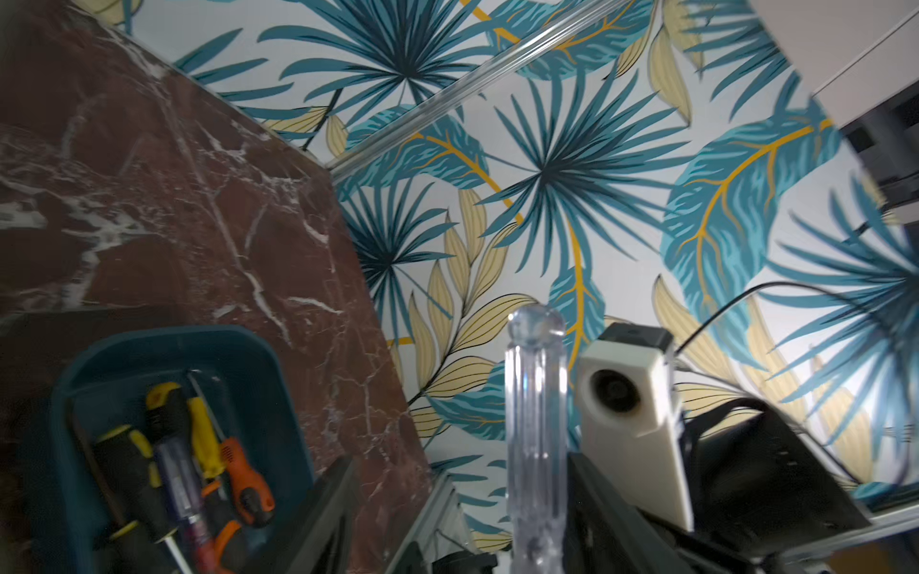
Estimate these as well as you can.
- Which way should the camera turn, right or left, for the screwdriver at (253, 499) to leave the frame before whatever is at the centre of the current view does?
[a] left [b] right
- [b]
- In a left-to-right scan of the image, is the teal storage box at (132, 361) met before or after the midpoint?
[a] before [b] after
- [a]
